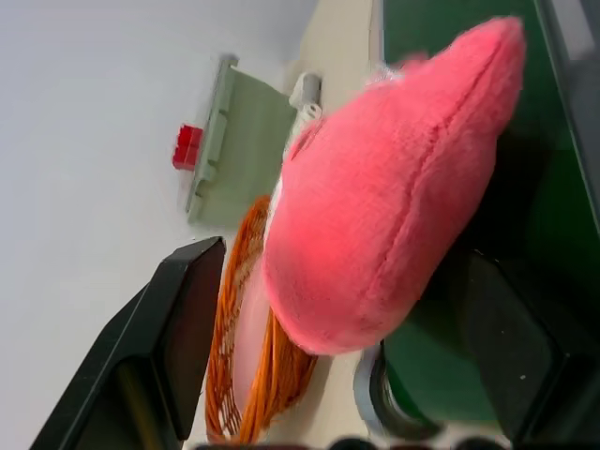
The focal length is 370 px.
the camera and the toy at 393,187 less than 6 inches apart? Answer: yes
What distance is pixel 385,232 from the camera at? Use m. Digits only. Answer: 0.079
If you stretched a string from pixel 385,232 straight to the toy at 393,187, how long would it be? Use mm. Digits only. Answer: 10
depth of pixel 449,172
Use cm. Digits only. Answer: 7.8
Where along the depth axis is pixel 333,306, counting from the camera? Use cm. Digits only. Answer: 8.9
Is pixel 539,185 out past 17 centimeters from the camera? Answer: no
